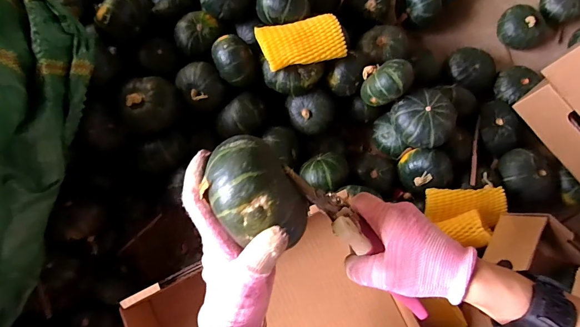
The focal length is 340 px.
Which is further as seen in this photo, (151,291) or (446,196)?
(446,196)

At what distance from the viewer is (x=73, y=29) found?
18.29 inches

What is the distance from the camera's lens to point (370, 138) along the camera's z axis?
2.029 feet

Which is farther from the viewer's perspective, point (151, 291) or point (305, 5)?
point (305, 5)

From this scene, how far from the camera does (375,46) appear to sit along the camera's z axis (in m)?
0.565

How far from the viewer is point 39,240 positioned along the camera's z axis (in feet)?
1.504

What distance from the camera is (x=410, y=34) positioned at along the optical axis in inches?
26.58

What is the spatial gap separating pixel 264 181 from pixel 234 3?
381mm

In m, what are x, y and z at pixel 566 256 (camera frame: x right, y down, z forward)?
(0.371, 0.125, 0.461)

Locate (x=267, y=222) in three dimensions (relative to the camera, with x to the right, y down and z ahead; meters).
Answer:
(-0.016, 0.041, 0.240)

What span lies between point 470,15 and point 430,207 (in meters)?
0.419

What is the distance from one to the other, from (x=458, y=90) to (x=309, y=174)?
28.4cm

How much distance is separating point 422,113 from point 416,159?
0.072 meters

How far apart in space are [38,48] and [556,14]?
2.748 feet

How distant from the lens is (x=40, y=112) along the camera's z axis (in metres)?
0.413

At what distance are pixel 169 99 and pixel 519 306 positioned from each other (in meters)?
0.475

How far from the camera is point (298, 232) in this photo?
0.862ft

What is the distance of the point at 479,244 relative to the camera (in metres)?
0.491

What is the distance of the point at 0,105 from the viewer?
374 millimetres

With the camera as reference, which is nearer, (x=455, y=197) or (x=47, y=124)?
(x=47, y=124)

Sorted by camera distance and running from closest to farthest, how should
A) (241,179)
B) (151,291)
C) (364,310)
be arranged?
(241,179)
(151,291)
(364,310)

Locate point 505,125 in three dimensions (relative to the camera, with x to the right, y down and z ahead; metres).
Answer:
(0.357, -0.062, 0.568)

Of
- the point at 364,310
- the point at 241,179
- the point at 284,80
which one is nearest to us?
the point at 241,179
